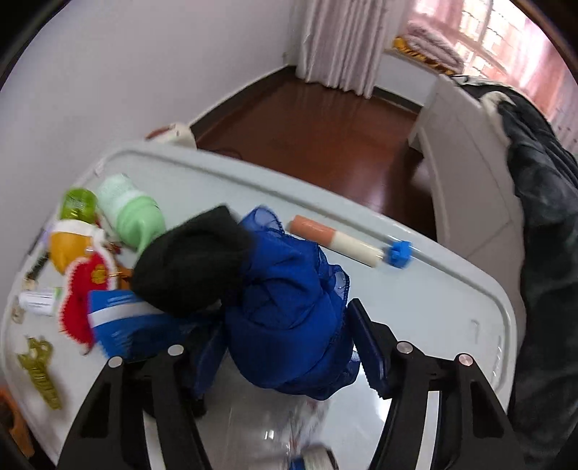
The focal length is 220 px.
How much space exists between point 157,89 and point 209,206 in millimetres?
626

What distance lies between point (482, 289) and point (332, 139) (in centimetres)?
94.6

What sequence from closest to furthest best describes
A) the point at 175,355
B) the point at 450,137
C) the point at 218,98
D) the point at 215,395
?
the point at 175,355
the point at 215,395
the point at 450,137
the point at 218,98

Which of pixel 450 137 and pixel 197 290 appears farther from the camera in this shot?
pixel 450 137

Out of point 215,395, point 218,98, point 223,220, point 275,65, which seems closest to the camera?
point 223,220

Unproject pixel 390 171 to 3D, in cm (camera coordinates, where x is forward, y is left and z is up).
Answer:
(88.1, -44.0, 35.7)

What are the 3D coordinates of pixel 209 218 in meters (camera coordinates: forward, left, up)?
(0.090, 0.035, 0.014)

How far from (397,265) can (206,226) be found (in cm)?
17.2

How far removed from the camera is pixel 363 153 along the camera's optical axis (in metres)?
0.920

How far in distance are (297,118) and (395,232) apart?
104.8 centimetres

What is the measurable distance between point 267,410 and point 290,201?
184 millimetres

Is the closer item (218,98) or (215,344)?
(215,344)

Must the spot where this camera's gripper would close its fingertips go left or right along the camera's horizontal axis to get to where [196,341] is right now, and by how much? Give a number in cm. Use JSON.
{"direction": "left", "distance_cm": 3.8}

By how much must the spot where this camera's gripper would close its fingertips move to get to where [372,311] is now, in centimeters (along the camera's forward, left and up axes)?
(4.4, -6.6, -1.3)

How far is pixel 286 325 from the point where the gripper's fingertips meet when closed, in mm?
44

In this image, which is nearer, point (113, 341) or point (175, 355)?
point (175, 355)

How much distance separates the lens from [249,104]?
1.035 metres

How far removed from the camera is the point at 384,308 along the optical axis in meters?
0.175

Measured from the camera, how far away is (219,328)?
3.47 inches

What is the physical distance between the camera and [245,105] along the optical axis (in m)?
1.014

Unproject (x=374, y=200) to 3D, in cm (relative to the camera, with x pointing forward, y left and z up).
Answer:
(78.6, -31.3, 19.3)

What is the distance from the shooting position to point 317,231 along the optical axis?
0.190m

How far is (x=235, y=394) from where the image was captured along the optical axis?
0.434 feet

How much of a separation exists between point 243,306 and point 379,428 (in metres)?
0.152

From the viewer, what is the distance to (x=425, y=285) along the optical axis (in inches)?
7.45

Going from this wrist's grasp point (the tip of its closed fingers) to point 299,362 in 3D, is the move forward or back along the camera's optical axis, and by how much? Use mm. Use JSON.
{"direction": "back", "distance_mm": 43}

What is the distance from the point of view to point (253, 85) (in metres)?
0.999
